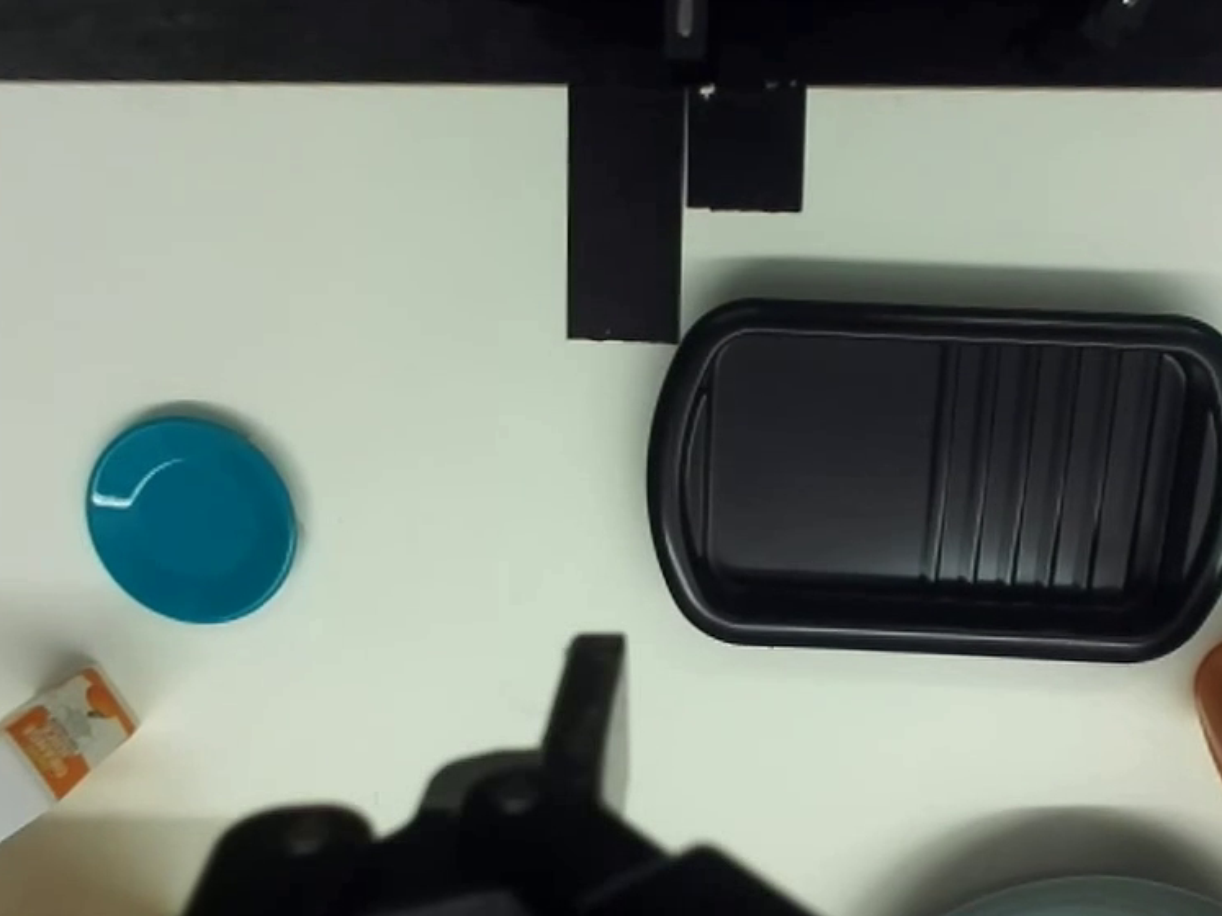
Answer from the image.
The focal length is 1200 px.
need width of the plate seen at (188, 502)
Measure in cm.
Side to side, the width of the plate seen at (188, 502) is about 10.0 centimeters.
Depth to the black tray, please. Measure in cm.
Looking through the camera, the black tray is about 53.8 centimeters away.
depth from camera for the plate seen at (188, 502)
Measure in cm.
Seen from the camera, the plate seen at (188, 502) lies at a depth of 56.2 centimeters.
